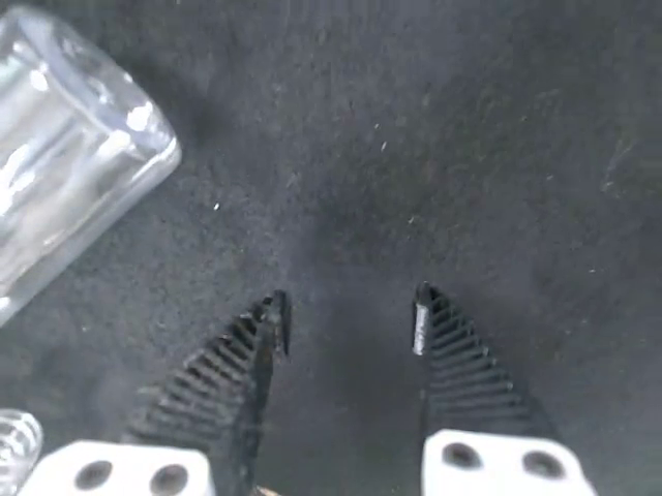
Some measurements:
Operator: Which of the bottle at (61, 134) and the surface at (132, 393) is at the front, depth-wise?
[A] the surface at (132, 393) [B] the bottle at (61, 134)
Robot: B
